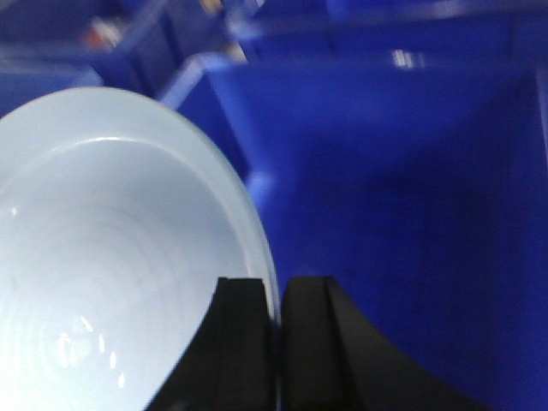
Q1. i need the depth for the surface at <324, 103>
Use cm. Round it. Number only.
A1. 47

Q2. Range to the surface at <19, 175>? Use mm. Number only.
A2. 163

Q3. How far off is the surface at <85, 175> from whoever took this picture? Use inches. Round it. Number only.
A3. 6

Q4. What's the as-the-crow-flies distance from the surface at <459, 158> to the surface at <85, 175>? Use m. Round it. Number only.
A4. 0.40

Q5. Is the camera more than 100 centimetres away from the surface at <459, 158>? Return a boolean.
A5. false

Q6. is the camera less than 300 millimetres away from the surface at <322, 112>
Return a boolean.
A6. false

